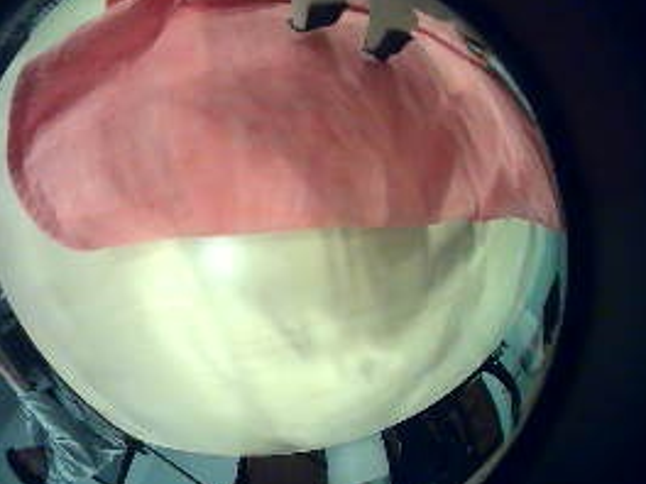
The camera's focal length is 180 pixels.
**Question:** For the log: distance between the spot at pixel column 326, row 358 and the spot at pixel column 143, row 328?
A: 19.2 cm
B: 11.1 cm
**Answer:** B

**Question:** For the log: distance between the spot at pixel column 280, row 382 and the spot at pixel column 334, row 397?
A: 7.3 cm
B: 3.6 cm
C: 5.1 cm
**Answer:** C

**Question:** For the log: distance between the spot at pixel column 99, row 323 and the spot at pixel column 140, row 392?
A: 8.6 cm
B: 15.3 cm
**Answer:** A

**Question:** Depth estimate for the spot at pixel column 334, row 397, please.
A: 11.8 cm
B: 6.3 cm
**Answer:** A

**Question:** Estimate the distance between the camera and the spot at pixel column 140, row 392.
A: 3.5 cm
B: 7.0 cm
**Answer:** B

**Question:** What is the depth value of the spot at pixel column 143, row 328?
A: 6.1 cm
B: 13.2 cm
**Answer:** A

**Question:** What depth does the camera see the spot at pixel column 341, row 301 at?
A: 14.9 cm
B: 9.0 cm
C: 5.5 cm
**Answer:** B

